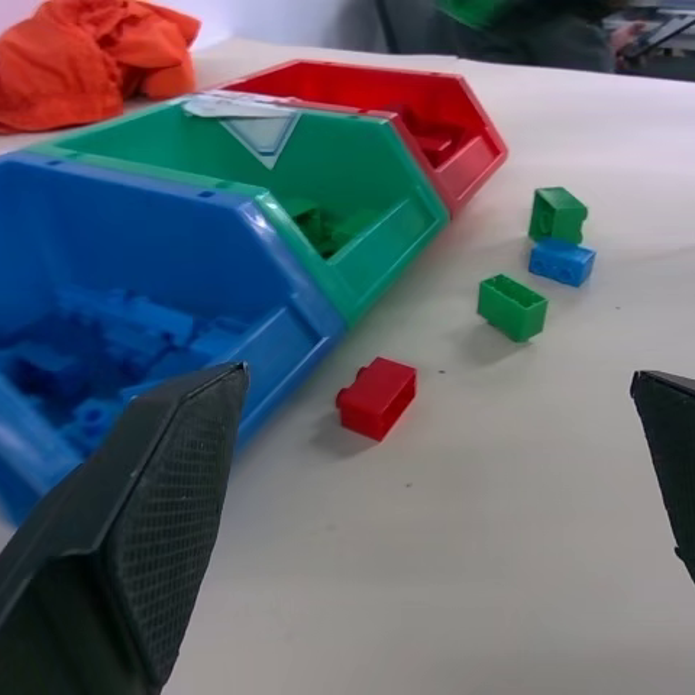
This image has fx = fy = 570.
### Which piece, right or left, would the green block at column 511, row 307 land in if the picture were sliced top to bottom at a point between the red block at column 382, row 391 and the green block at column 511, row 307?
right

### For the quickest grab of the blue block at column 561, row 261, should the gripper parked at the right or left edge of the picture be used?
right

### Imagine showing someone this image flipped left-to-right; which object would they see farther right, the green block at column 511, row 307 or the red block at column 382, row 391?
the red block

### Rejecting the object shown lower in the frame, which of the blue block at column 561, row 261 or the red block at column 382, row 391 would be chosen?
the blue block

